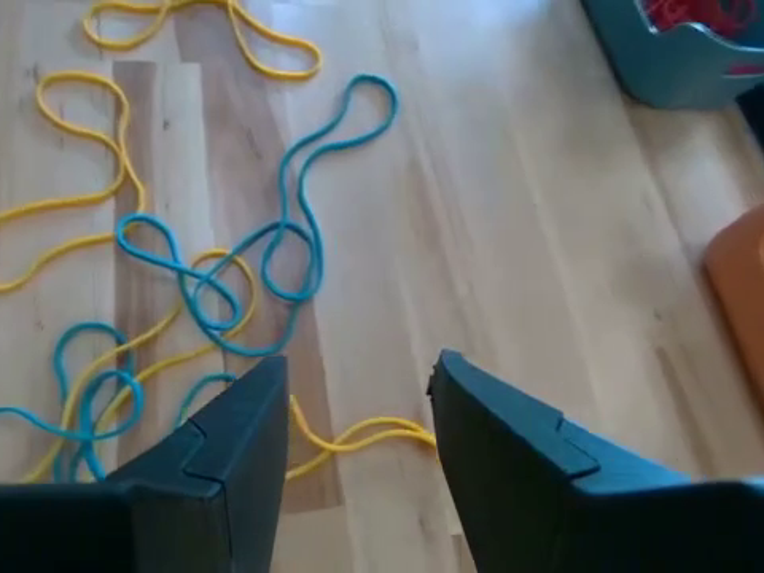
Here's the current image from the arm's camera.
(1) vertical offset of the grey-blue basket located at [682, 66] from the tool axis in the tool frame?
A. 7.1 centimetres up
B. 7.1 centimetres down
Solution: A
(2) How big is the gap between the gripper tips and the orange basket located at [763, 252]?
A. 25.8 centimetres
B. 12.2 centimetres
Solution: A
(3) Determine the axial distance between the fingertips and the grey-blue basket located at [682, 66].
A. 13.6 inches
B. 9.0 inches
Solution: B
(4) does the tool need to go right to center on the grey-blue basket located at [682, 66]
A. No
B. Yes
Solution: B
